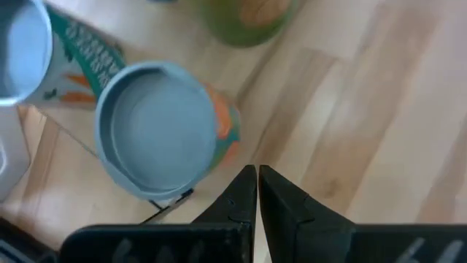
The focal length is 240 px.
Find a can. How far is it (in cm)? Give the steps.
Location: (57, 72)
Edges: (60, 105), (62, 14)
Span in pixels = sqrt((62 - 60)**2 + (105 - 14)**2) = 91 px
Actual span ~ 5.5 cm
Depth = focal length * actual span / span in pixels = 240 * 5.5 / 91 = 14.5 cm
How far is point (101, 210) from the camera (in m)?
0.25
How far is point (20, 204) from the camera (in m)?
0.28
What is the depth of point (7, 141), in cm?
24.9
